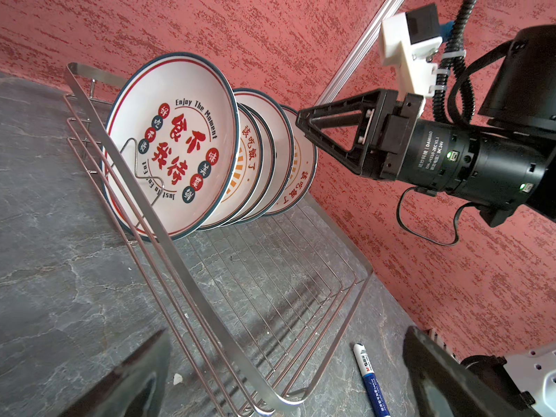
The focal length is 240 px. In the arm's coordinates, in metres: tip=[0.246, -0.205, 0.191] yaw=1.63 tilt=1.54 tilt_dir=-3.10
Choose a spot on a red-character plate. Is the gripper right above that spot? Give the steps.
Red-character plate: at (175, 106)
Where the gripper would land: below the picture
Offset right in the picture ≈ -0.139 m
Offset up in the picture ≈ 0.246 m
Picture right, in the arm's axes = (cos(yaw), sin(yaw)) = (cos(1.63), sin(1.63)) = (-0.059, 0.998)
Picture up, in the arm's axes = (-sin(yaw), cos(yaw)) = (-0.998, -0.059)
Move = offset right · picture right + offset up · picture up = -0.139 · (-0.059, 0.998) + 0.246 · (-0.998, -0.059) = (-0.237, -0.153) m
New position = tip + move = (0.246, -0.205) + (-0.237, -0.153) = (0.009, -0.358) m
Length of the move = √((-0.237)² + (-0.153)²) = 0.282 m
Lined up (within 0.02 m)? 0.282 ≥ 0.02, so no
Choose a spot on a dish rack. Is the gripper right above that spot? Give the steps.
Dish rack: at (253, 309)
Where the gripper would land: below the picture
Offset right in the picture ≈ 0.074 m
Offset up in the picture ≈ 0.171 m
Picture right, in the arm's axes = (cos(yaw), sin(yaw)) = (cos(1.63), sin(1.63)) = (-0.059, 0.998)
Picture up, in the arm's axes = (-sin(yaw), cos(yaw)) = (-0.998, -0.059)
Move = offset right · picture right + offset up · picture up = 0.074 · (-0.059, 0.998) + 0.171 · (-0.998, -0.059) = (-0.175, 0.064) m
New position = tip + move = (0.246, -0.205) + (-0.175, 0.064) = (0.071, -0.141) m
Length of the move = √((-0.175)² + 0.064²) = 0.186 m
Lined up (within 0.02 m)? 0.186 ≥ 0.02, so no
